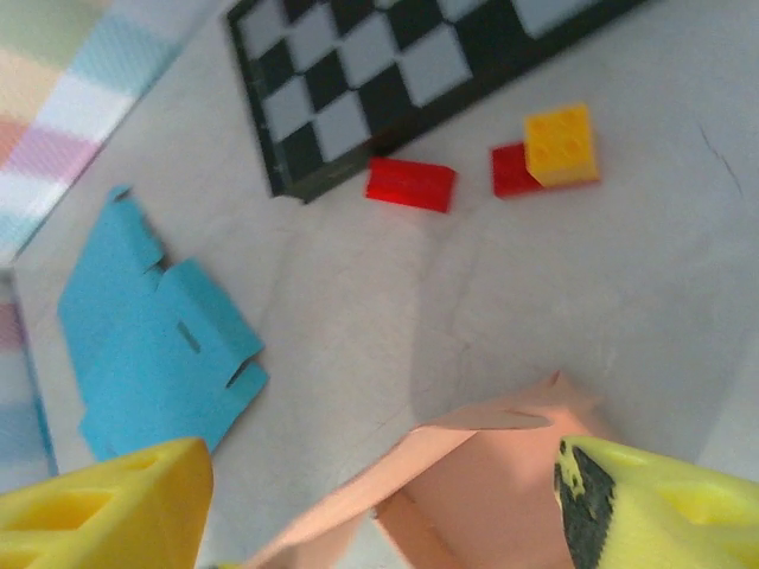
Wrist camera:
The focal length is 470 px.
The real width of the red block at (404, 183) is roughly 2.9 cm.
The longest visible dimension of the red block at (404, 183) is 6.3 cm.
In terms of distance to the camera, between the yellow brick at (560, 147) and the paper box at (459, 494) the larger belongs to the paper box.
